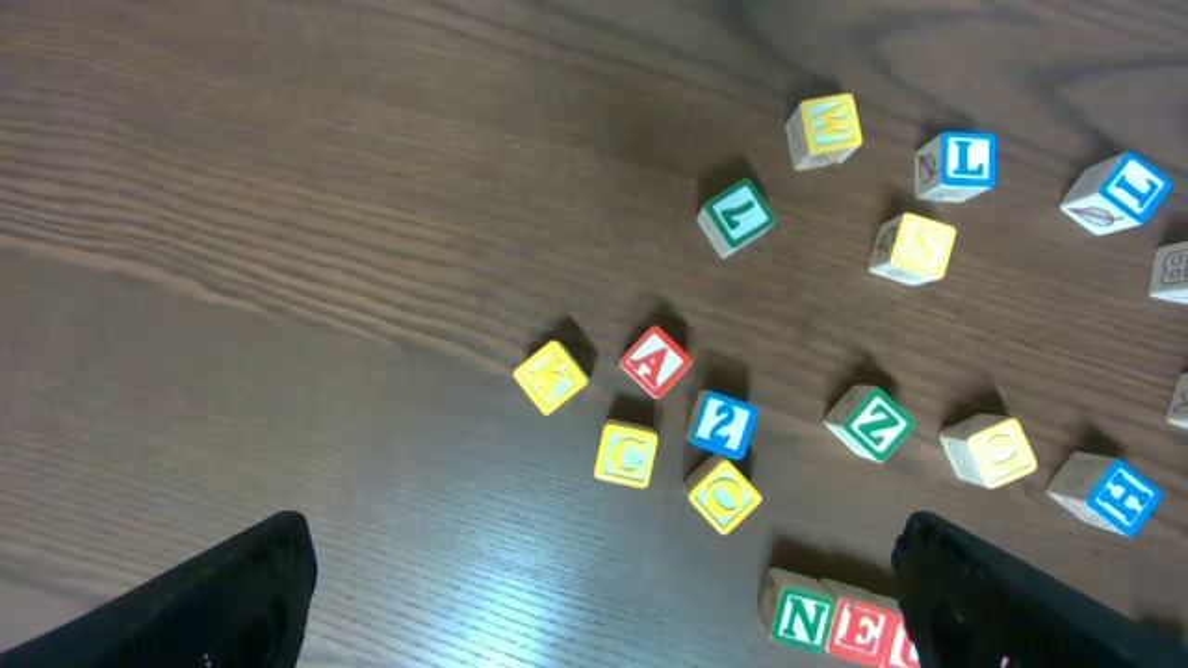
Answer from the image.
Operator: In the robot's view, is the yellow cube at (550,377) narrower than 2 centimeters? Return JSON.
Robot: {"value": false}
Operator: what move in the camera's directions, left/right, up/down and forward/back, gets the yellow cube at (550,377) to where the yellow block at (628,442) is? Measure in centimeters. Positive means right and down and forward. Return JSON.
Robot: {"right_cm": 4.2, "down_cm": 3.5, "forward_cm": -0.3}
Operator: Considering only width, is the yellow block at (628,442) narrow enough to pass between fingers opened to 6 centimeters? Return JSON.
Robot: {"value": true}
